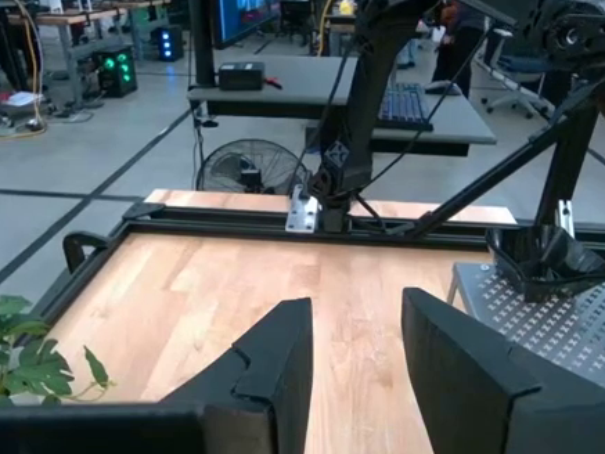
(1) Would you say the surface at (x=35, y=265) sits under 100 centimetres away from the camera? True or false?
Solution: false
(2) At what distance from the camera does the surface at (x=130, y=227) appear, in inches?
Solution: roughly 32.1 inches
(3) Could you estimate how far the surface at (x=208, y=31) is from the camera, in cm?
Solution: roughly 105.7 centimetres
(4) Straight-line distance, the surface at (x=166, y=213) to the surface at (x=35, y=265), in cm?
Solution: roughly 167.0 centimetres
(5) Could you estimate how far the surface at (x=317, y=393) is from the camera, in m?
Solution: roughly 0.507 metres
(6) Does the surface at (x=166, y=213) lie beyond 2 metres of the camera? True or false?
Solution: false
